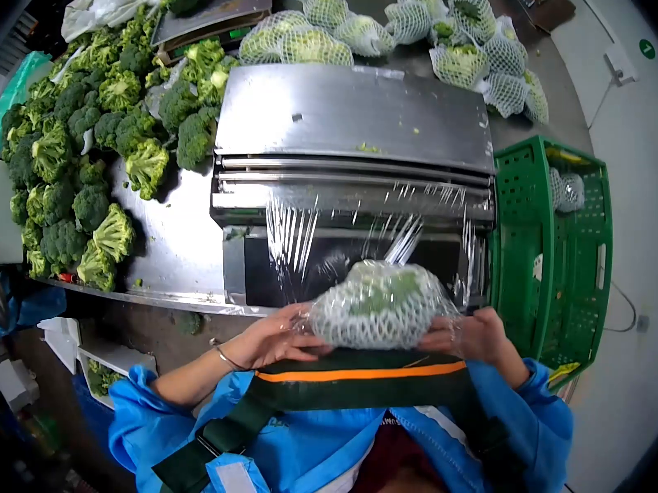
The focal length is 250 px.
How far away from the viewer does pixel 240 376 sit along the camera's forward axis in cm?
26.8

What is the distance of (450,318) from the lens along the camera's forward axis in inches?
11.20

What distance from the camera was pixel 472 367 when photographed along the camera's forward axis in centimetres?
22.2

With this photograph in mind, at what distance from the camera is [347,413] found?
0.646 feet

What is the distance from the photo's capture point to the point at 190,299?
20.60 inches

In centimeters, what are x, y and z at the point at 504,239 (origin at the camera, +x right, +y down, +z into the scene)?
(40.5, -1.4, 48.5)

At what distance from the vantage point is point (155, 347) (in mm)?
1402

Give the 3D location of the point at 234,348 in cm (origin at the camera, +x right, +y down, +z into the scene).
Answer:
(-11.5, 12.5, 27.5)

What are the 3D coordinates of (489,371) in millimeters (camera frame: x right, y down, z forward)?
(173, 137, 209)

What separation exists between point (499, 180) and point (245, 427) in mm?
635

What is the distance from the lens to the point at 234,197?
376 millimetres

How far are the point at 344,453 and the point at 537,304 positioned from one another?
472 millimetres

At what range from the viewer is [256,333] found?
266 millimetres

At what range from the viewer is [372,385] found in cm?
21.9

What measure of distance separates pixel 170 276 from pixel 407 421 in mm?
590
